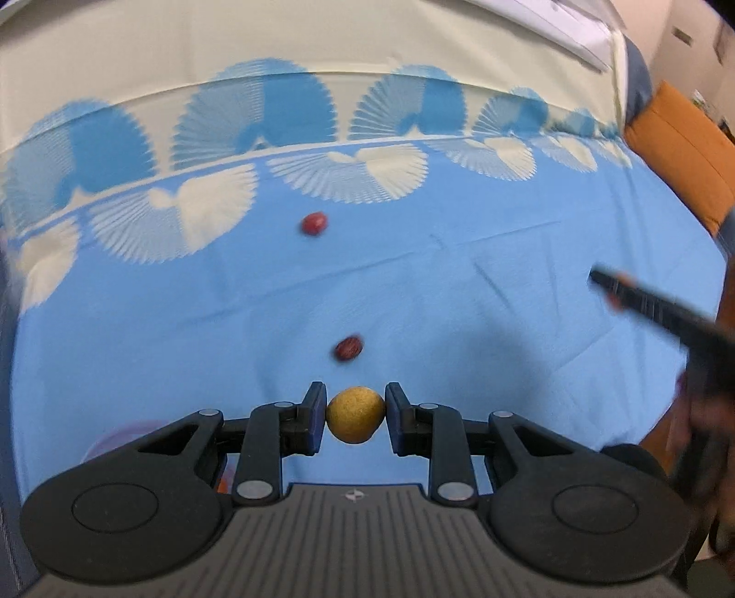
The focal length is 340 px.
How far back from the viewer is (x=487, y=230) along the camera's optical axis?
1.567ft

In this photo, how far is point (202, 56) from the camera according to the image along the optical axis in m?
0.341

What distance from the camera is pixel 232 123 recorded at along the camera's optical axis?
0.435 meters

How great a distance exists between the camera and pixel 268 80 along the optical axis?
1.362 feet

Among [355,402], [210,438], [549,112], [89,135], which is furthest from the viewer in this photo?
[549,112]

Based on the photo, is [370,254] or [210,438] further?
[370,254]

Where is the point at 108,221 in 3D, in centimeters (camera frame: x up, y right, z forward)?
(12.9, -37.3, 39.8)

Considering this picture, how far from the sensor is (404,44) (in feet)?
1.491

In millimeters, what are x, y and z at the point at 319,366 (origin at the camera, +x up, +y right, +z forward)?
(-58, -38, 335)

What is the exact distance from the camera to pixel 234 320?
354 millimetres

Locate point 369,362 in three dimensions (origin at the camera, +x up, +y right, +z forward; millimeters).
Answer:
(-56, 11, 342)

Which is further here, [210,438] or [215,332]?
[215,332]

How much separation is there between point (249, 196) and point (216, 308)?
18.9cm

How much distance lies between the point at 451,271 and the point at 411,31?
1.404ft

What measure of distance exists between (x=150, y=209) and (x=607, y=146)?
1.240 meters

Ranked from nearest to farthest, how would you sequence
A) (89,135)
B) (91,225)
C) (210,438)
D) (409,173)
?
(210,438) → (89,135) → (91,225) → (409,173)

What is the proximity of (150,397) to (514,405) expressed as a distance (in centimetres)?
37.8

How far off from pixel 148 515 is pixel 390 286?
36.8 centimetres

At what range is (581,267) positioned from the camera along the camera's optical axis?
46.5 centimetres

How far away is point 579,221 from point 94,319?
2.591 feet

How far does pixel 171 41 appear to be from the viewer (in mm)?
302

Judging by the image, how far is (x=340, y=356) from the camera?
0.335 meters

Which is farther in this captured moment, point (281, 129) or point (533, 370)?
point (281, 129)
